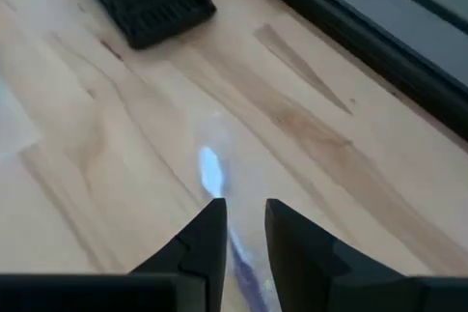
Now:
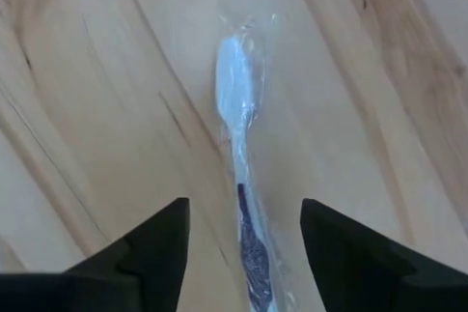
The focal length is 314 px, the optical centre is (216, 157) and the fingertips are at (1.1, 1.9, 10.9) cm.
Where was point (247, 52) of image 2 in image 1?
[216, 154]
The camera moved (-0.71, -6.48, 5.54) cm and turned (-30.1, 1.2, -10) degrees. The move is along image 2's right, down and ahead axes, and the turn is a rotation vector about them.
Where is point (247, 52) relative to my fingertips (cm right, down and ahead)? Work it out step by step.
In image 1: (216, 154)
Lens distortion: small
Corrected for the turn = (216, 154) rotated by (30.1, -1.2, 10) degrees = (226, -29)
Disparity in y = -29 − 52 = -81 px
Pixels from centre = -29 − 157 = -186 px
Depth = (focal length × move down − pixels from centre × move ahead) / disparity = (314 × (-6.48) − (-186) × 5.54) / (-81) = (-2034.72 − (-1030.44)) / (-81) = -1004.28 / (-81) = 12.4 cm
Right of the camera = (x − centre x) × depth / focal length = (247 − 216) × 12.4 / 314 = 1.2 cm
Down from the camera = (y − centre y) × depth / focal length = (52 − 157) × 12.4 / 314 = -4.1 cm
Offset = (right, down, depth) − fingertips = (1.2, -4.1, 12.4) − (1.1, 1.9, 10.9) = (0.1, -6.0, 1.5) cm
If I closed now, would that point be between the fingertips? no
